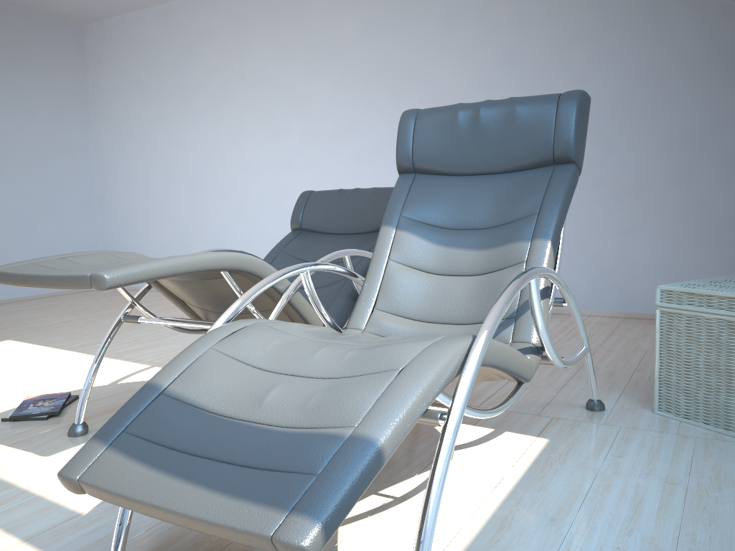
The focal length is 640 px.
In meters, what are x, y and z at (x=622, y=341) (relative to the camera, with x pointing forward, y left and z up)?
(3.79, -1.52, -0.39)

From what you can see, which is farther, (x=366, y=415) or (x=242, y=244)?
(x=242, y=244)

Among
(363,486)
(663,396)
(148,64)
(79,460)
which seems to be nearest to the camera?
(363,486)

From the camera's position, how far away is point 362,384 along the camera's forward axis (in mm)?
1297

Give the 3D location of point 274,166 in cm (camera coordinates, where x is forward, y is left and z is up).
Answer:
(593, 87, 101)

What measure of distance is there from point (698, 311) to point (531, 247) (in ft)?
2.39

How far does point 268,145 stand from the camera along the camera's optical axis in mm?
5936

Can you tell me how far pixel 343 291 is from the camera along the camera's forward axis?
2.90 m

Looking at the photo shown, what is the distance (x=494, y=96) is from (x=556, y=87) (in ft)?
1.51

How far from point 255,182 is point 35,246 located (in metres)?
2.51

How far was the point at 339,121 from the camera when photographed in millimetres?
5524

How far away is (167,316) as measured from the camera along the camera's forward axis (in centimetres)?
526

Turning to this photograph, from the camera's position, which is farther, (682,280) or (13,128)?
(13,128)

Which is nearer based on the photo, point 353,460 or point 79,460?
point 353,460

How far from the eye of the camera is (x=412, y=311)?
223cm

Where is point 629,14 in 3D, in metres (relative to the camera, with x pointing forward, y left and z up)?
(4.29, -1.77, 1.76)

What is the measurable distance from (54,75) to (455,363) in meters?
6.83

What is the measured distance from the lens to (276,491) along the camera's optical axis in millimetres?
1087

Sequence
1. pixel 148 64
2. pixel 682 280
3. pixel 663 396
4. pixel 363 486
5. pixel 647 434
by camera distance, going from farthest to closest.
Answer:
pixel 148 64 > pixel 682 280 > pixel 663 396 > pixel 647 434 > pixel 363 486

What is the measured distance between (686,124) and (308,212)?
2597 millimetres

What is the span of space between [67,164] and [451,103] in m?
4.35

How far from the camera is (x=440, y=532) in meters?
1.66

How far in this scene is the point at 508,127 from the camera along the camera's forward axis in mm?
2382
